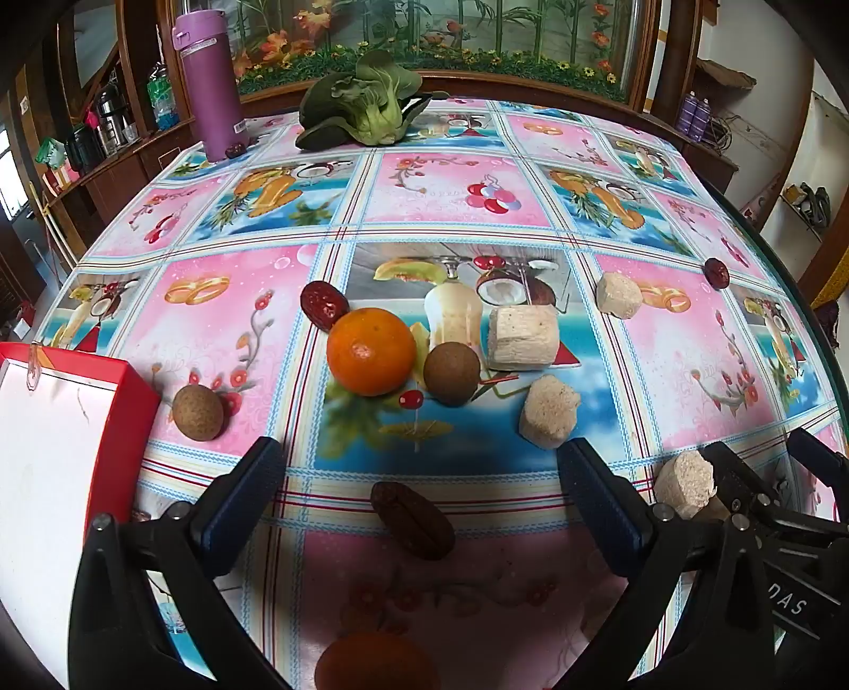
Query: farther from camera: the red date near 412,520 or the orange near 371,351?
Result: orange
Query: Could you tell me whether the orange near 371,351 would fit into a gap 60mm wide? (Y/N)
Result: Y.
